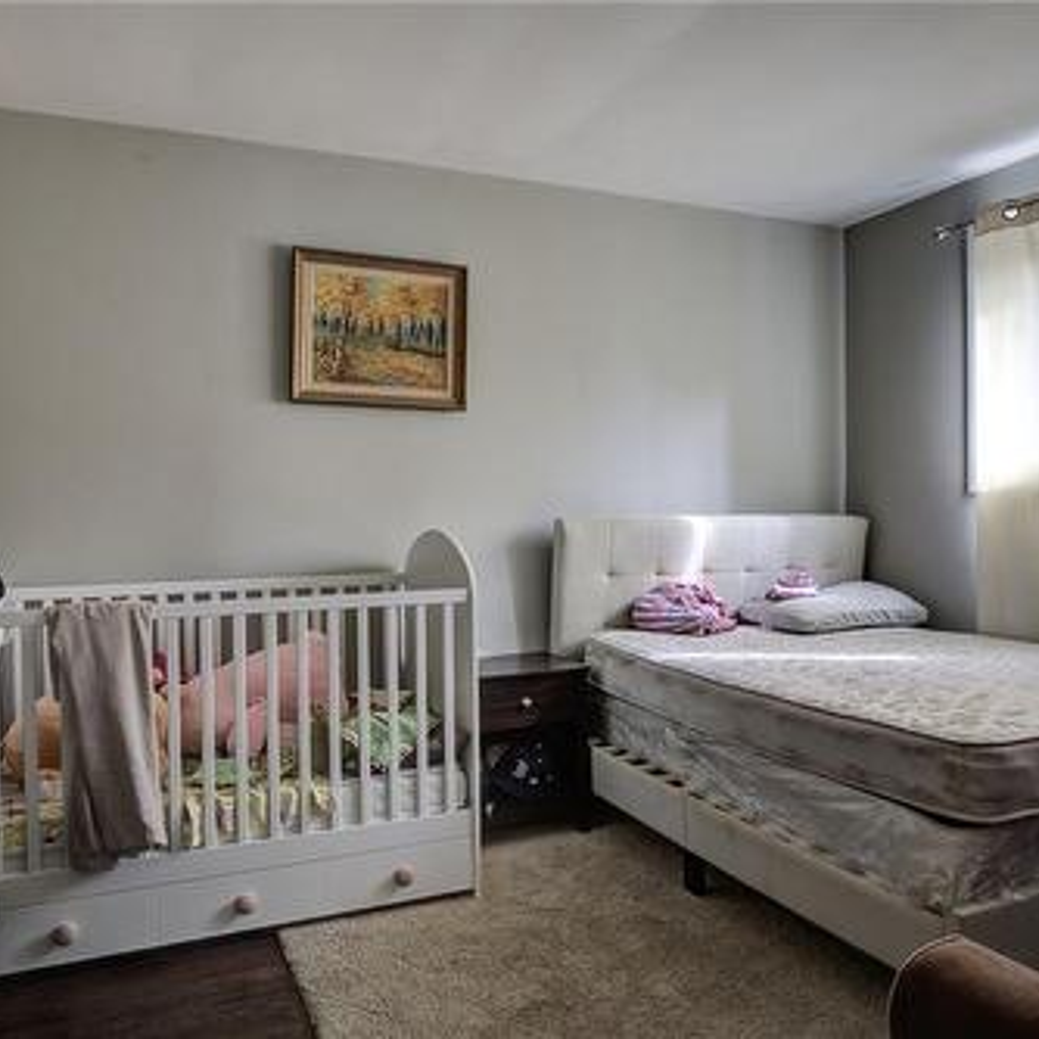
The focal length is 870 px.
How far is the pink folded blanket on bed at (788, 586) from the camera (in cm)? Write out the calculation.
Opposite edges: (764, 593), (819, 587)
Real span ≈ 23.1 cm
Apparent span = √((819 − 764)² + (593 − 587)²) = 55 px
Depth = focal length × real span ÷ apparent span = 870 × 23.1 ÷ 55 = 365.4 cm
